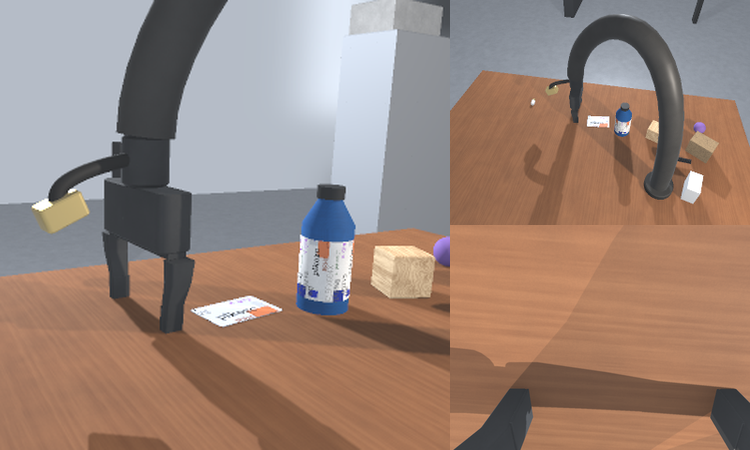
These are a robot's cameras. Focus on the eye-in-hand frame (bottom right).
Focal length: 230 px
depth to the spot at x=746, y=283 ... 101 millimetres
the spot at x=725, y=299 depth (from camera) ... 104 millimetres
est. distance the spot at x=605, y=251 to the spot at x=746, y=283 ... 63 millimetres
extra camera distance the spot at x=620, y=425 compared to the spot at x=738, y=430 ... 31 millimetres
